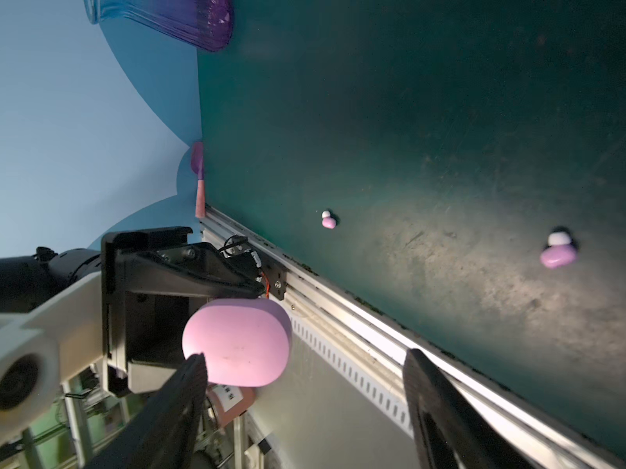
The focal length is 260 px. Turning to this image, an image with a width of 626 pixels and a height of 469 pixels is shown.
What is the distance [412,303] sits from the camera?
0.331 m

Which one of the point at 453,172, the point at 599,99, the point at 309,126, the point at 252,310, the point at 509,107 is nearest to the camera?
the point at 252,310

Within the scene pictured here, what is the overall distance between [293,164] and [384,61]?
0.192m

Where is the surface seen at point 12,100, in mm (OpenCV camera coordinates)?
(-577, -238, 450)

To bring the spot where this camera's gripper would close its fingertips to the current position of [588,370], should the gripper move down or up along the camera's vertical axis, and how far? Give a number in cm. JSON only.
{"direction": "down", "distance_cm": 5.7}

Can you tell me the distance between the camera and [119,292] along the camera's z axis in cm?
14.9

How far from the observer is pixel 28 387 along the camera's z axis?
4.00 inches

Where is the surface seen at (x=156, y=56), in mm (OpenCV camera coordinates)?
(-366, -388, 567)

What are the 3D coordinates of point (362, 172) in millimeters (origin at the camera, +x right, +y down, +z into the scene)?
(62, -76, 341)

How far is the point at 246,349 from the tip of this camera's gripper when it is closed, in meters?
0.041

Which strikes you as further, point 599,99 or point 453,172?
point 453,172

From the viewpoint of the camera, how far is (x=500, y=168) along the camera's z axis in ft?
0.792

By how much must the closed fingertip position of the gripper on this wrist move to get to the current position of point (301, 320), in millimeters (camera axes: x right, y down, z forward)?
(-16, 103, 401)

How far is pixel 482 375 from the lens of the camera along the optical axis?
0.294 m

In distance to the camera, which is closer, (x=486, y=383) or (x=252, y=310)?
(x=252, y=310)

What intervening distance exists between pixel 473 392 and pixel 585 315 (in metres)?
0.132

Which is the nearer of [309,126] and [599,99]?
[599,99]

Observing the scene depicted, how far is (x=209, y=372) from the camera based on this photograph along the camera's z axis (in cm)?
13.2

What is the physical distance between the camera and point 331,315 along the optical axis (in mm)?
447

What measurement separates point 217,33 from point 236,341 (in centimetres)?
55.1

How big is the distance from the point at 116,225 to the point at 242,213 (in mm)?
349

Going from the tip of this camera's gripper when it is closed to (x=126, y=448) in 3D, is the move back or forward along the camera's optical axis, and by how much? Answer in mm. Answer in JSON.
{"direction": "back", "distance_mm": 40}

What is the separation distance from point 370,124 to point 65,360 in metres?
0.330

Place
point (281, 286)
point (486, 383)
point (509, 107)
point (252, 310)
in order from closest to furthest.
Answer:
point (252, 310)
point (509, 107)
point (486, 383)
point (281, 286)

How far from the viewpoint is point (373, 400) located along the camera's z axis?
1.346 feet

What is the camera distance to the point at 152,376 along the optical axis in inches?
5.91

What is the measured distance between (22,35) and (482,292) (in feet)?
2.709
